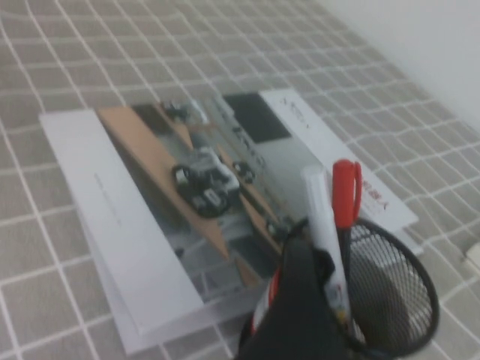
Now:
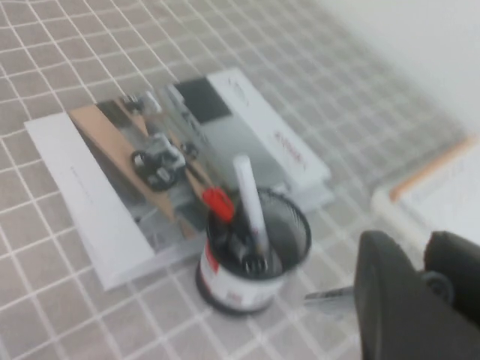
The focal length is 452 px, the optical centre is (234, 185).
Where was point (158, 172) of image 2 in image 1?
[206, 193]
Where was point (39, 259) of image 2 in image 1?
[37, 297]
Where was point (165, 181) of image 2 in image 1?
[215, 205]
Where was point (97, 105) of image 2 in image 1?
[132, 107]
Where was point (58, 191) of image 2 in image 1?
[74, 205]
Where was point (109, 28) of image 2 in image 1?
[144, 34]
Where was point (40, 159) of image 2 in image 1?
[54, 162]
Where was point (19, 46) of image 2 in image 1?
[39, 36]
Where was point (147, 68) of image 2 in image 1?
[187, 80]
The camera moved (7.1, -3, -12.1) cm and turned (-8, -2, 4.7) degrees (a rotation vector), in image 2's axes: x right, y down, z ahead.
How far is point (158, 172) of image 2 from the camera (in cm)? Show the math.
In image 1: (206, 193)
Lens distortion: small
With the camera's turn undone = (206, 193) rotated by (8, 2, -4.7) degrees = (220, 131)
Disparity in x = 220 - 158 = 62 px
Pixels from centre = 220 - 234 = -14 px
Depth = (focal length * move right - pixels from centre * move ahead) / disparity = (452 * 7.1 - (-14) * (-12.1)) / 62 = (3209.2 - 169.4) / 62 = 3039.8 / 62 = 49.0 cm
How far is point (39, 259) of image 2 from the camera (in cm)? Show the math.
In image 1: (37, 297)
Lens distortion: small
With the camera's turn undone = (37, 297) rotated by (8, 2, -4.7) degrees = (67, 245)
Disparity in x = 67 - 39 = 28 px
Pixels from centre = 67 - 234 = -167 px
Depth = (focal length * move right - pixels from centre * move ahead) / disparity = (452 * 7.1 - (-167) * (-12.1)) / 28 = (3209.2 - 2020.7) / 28 = 1188.5 / 28 = 42.4 cm
